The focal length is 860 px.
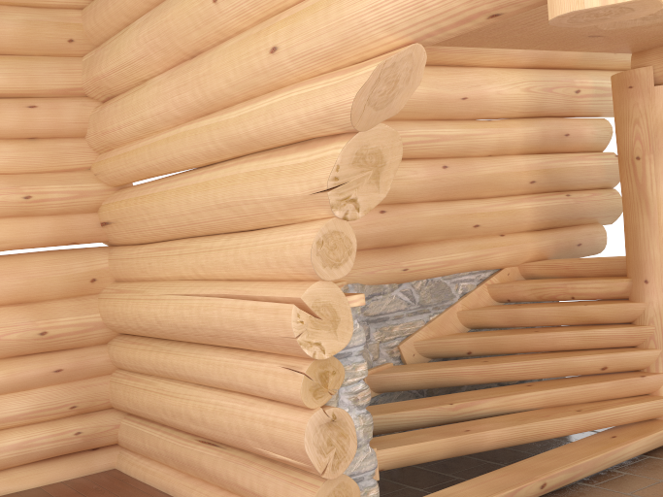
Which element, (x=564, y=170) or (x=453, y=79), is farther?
(x=564, y=170)

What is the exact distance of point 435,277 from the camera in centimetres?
734

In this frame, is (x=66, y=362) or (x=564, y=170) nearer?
(x=66, y=362)

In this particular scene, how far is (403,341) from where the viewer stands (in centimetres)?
712

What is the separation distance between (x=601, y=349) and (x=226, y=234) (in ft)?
10.5

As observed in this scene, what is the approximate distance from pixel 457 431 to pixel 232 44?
2983 mm

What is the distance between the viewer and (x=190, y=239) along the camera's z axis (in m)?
6.35

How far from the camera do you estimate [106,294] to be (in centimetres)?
734

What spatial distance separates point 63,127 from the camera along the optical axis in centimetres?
721

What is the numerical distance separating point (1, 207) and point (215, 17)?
2.72 meters

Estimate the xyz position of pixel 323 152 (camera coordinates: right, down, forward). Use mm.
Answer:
(-45, -526, 4780)

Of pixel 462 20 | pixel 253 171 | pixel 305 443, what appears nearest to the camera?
pixel 462 20

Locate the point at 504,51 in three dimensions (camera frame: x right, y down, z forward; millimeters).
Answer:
(1493, -1705, 7689)

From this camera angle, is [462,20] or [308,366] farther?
[308,366]

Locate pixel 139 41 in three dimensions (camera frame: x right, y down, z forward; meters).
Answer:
(-1.41, -1.52, 6.28)

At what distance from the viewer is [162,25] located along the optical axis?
5.95m

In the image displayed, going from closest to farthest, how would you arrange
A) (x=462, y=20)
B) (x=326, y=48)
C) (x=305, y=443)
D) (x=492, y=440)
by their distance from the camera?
(x=462, y=20)
(x=326, y=48)
(x=305, y=443)
(x=492, y=440)

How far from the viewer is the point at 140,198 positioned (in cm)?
667

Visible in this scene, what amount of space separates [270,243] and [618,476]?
9.90 ft

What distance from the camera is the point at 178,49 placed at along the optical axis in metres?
6.00

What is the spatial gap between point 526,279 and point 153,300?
3451mm

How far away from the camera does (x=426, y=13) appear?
3.92 metres

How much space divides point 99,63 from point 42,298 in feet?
6.69
